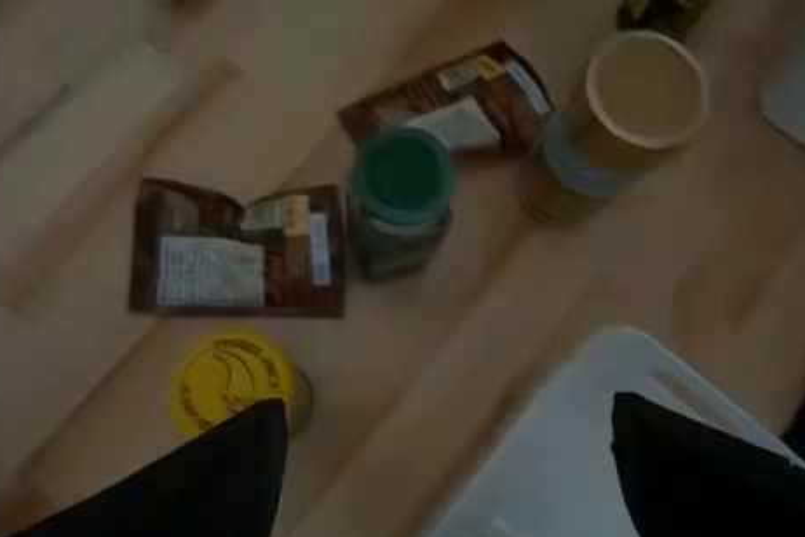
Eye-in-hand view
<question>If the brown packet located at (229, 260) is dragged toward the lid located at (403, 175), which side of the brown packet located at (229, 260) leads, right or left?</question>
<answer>right</answer>
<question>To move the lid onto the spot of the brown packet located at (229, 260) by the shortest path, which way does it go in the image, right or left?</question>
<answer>left</answer>
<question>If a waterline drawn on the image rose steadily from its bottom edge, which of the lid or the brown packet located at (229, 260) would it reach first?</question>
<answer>the brown packet</answer>
